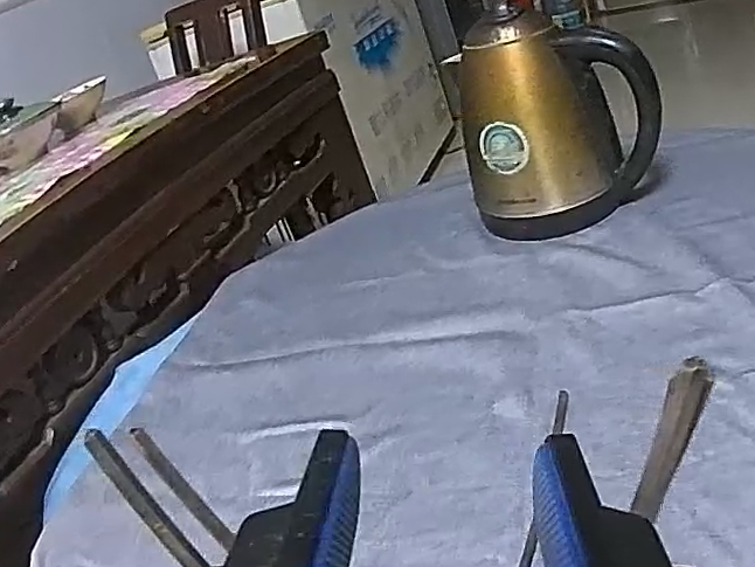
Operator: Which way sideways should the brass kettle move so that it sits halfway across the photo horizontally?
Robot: Left
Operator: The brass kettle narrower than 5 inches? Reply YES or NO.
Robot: NO
